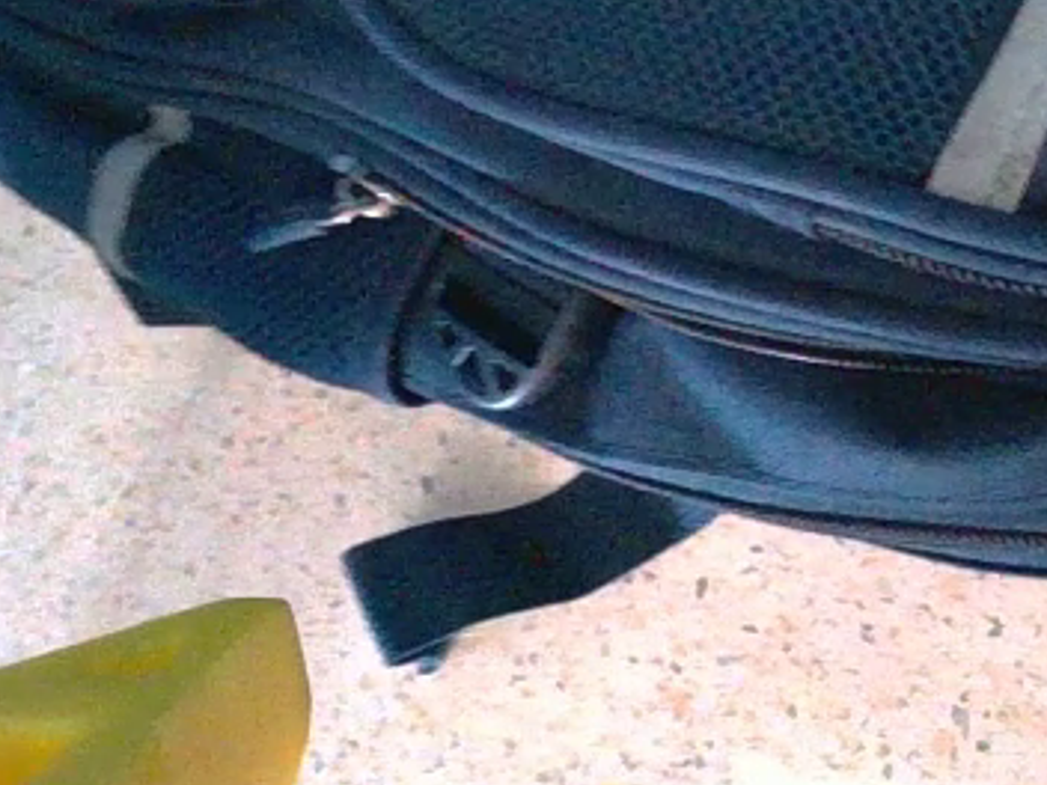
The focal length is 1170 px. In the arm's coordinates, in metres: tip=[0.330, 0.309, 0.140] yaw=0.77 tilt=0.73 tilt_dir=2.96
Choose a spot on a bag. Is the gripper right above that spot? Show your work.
Bag: at (929, 31)
Going straight down, the gripper lands at: (968, 535)
Gap right in the picture ~ 0.009 m, ignoring height (the point only appears left of the landing spot because of the viewpoint)
Gap up in the picture ~ 0.058 m
Picture right, in the arm's axes = (cos(yaw), sin(yaw)) = (cos(0.77), sin(0.77)) = (0.718, 0.696)
Picture up, in the arm's axes = (-sin(yaw), cos(yaw)) = (-0.696, 0.718)
Move = gap right * picture right + gap up * picture up = 0.009 * (0.718, 0.696) + 0.058 * (-0.696, 0.718) = (-0.034, 0.048) m
Goal = tip + move = (0.330, 0.309) + (-0.034, 0.048) = (0.296, 0.357) m
Length of the move = sqrt((-0.034)**2 + 0.048**2) = 0.059 m
Lined up (within 0.02 m)? 0.059 >= 0.02, so no
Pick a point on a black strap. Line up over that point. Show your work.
Black strap: at (429, 581)
Going straight down, the gripper lands at: (968, 535)
Gap right in the picture ~ -0.119 m
Gap up in the picture ~ -0.020 m
Picture right, in the arm's axes = (cos(yaw), sin(yaw)) = (cos(0.77), sin(0.77)) = (0.718, 0.696)
Picture up, in the arm's axes = (-sin(yaw), cos(yaw)) = (-0.696, 0.718)
Move = gap right * picture right + gap up * picture up = -0.119 * (0.718, 0.696) + (-0.020) * (-0.696, 0.718) = (-0.072, -0.097) m
Goal = tip + move = (0.330, 0.309) + (-0.072, -0.097) = (0.258, 0.212) m
Length of the move = sqrt((-0.072)**2 + (-0.097)**2) = 0.121 m
Lined up to begin with (within 0.02 m)? 0.121 >= 0.02, so no
